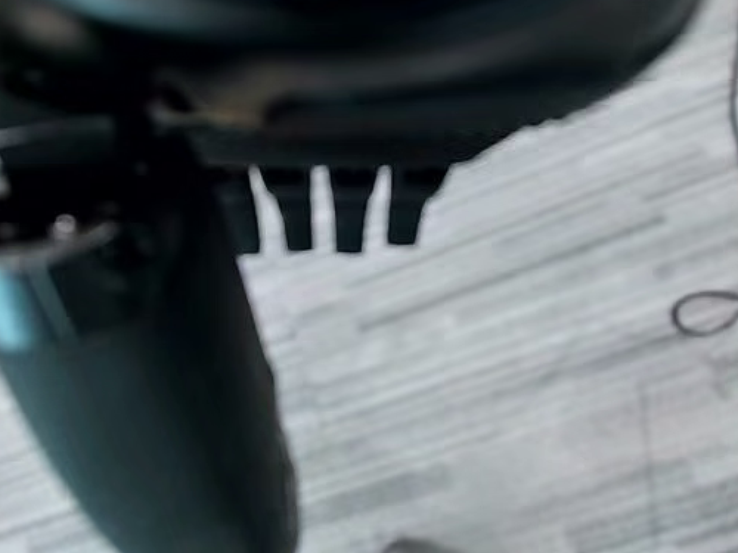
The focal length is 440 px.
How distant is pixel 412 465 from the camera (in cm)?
64.8

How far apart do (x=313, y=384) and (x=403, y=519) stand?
22.8 centimetres

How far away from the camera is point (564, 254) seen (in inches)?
27.06

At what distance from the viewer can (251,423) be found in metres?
0.065

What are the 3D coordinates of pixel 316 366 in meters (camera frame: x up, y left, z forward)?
(-0.144, 0.085, 0.720)

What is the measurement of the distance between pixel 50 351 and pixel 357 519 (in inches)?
26.95

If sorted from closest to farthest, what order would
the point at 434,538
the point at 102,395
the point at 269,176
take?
the point at 102,395, the point at 269,176, the point at 434,538

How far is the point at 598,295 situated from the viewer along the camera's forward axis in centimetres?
66.4

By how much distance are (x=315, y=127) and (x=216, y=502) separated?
0.175 feet

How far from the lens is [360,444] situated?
2.203 ft

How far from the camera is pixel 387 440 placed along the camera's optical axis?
26.19 inches

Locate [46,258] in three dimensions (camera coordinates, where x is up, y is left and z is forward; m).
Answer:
(0.002, 0.032, 0.043)

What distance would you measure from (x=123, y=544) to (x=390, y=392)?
0.639 meters

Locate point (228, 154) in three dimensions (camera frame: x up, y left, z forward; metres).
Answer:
(0.019, 0.022, 0.068)

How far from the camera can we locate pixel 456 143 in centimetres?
7.0

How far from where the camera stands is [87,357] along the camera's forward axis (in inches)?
1.84

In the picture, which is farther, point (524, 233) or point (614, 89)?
point (524, 233)

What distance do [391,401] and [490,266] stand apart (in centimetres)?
25.9

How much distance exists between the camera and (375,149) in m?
0.070

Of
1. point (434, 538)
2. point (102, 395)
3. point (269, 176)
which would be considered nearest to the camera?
point (102, 395)

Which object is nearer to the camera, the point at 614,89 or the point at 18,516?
the point at 614,89

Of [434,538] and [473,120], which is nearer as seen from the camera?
[473,120]
